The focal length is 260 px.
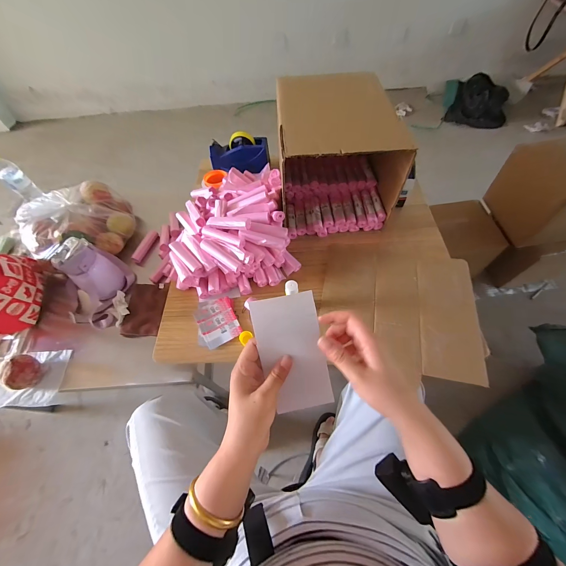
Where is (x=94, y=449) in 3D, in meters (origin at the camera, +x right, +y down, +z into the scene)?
(-0.717, 0.635, 1.005)

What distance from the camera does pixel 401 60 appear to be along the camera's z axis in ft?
6.22

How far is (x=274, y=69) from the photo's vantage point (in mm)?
2031

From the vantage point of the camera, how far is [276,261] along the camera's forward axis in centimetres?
70.6

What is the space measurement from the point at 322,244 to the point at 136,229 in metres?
0.64

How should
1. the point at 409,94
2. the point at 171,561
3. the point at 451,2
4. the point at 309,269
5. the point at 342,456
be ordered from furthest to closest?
1. the point at 409,94
2. the point at 451,2
3. the point at 309,269
4. the point at 342,456
5. the point at 171,561

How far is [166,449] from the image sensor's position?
0.51m

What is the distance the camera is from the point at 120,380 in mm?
683

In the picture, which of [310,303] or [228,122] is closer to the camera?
[310,303]

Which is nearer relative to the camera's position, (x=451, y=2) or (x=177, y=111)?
(x=451, y=2)

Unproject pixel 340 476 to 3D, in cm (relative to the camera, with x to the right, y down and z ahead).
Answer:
(10.2, 33.9, 46.4)

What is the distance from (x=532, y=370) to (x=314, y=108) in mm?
1142

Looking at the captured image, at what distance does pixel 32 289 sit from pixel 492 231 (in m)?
1.65

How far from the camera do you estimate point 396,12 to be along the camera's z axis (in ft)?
5.64

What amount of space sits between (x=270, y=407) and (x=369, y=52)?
2518mm

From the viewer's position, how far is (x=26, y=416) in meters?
1.09

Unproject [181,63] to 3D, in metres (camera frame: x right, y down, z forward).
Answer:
(-0.761, -1.649, 1.984)

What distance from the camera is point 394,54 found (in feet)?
6.18

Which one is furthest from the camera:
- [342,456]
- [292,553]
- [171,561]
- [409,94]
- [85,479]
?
[409,94]

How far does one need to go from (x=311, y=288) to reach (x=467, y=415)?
2.499 feet

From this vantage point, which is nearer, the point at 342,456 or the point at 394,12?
the point at 342,456

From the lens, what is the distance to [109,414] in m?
1.04

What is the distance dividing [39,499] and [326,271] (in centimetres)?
135.1
